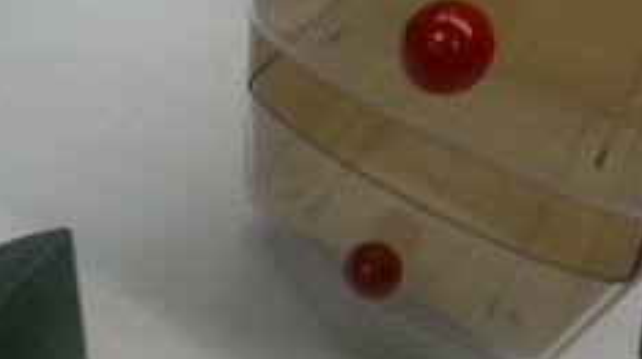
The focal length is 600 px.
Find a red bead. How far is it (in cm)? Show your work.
Location: (374, 269)
Edges: (374, 242), (374, 297)
Apparent span = 297 - 242 = 55 px
True span: about 1.6 cm
Distance from the camera = focal length * true span / apparent span = 600 * 1.6 / 55 = 17.5 cm
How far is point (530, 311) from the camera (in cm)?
17.3
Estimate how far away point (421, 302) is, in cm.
19.5
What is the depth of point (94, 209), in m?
0.249
